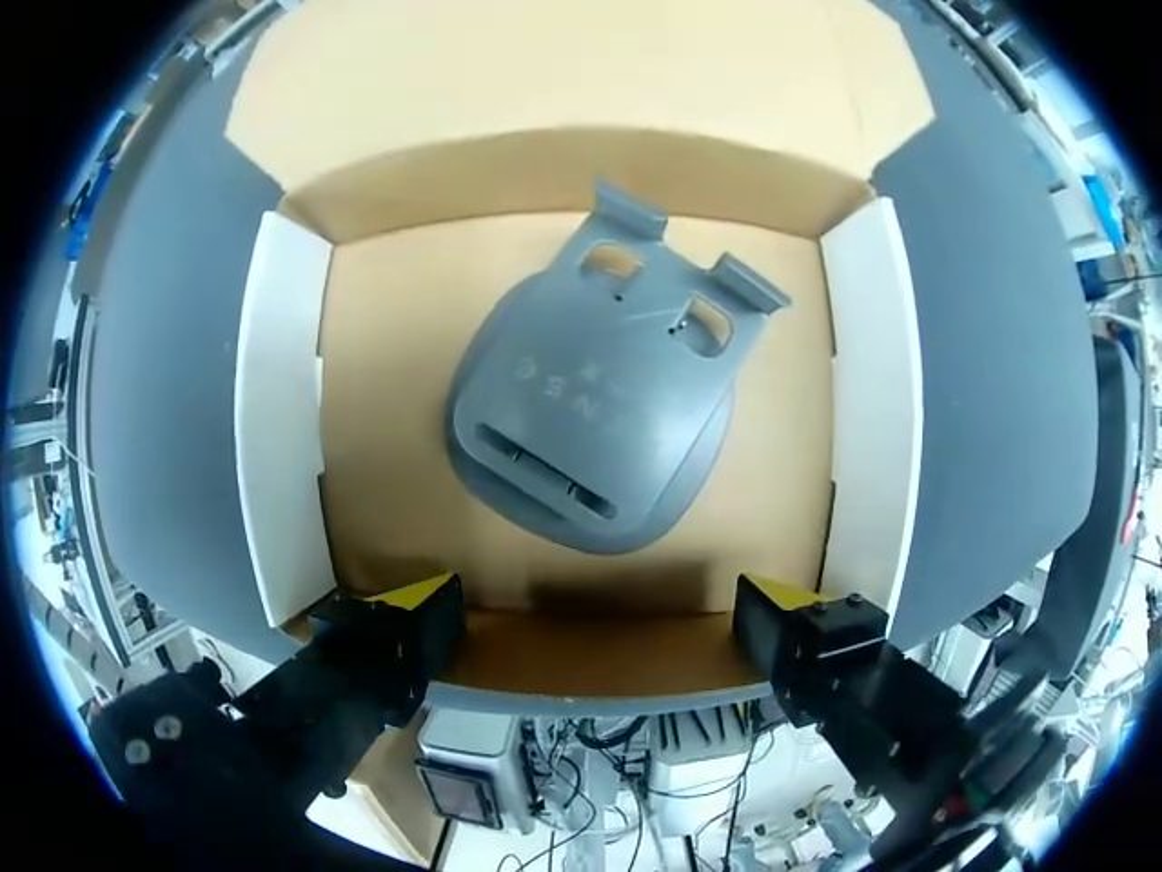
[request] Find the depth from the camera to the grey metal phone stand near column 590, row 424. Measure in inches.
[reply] 4.2 in
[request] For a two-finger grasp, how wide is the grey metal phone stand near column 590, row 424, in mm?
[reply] 86 mm
